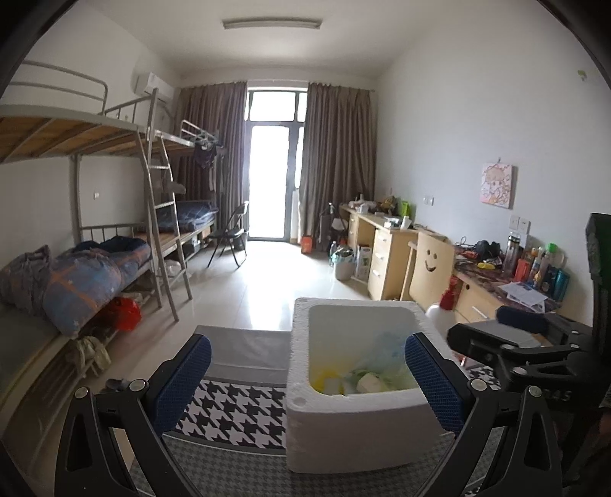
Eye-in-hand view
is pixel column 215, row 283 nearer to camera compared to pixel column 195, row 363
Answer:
No.
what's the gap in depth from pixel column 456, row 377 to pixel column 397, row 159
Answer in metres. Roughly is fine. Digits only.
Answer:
2.6
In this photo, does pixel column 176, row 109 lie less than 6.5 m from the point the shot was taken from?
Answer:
Yes.
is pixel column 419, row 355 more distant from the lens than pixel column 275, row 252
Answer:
No.
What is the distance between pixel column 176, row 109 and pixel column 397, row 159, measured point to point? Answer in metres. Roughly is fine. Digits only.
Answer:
3.6
